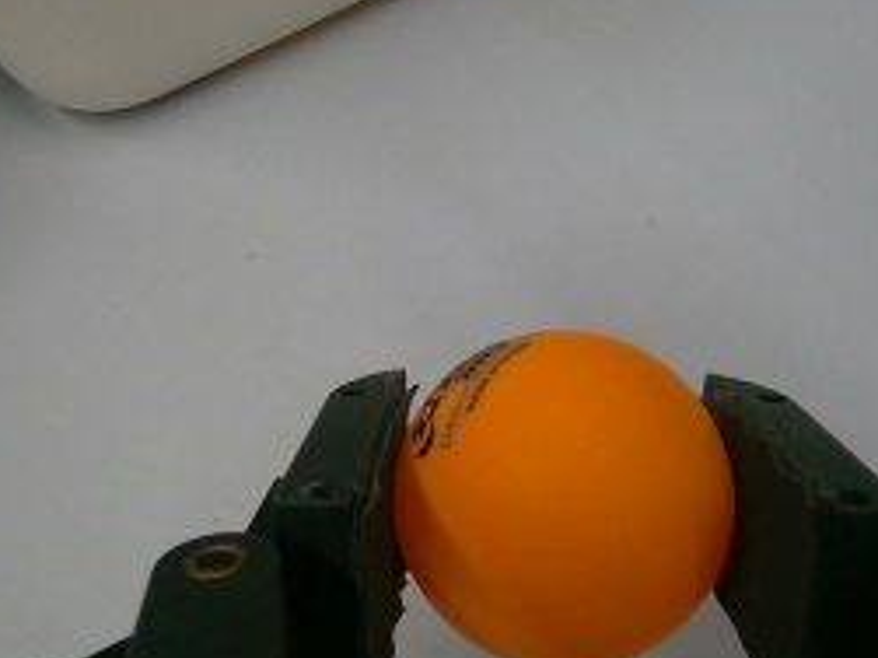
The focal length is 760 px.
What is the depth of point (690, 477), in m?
0.079
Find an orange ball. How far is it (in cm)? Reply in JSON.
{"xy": [564, 467], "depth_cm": 7.5}
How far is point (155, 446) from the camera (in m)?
0.173
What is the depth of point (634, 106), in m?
0.219
